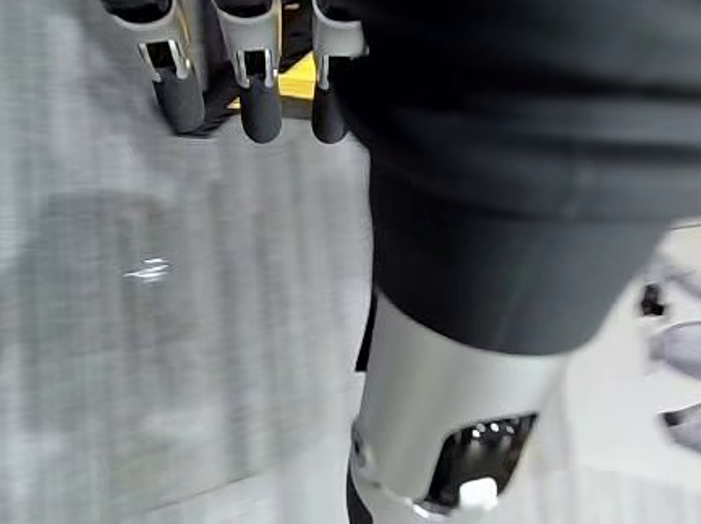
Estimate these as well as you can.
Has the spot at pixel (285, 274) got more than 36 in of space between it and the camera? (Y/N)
N
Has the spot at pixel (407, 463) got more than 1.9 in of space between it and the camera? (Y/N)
Y
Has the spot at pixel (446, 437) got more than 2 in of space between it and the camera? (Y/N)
Y
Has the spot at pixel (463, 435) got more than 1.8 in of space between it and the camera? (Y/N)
Y
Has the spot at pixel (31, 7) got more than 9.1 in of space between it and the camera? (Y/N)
Y
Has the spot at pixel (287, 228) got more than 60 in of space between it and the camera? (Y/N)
N
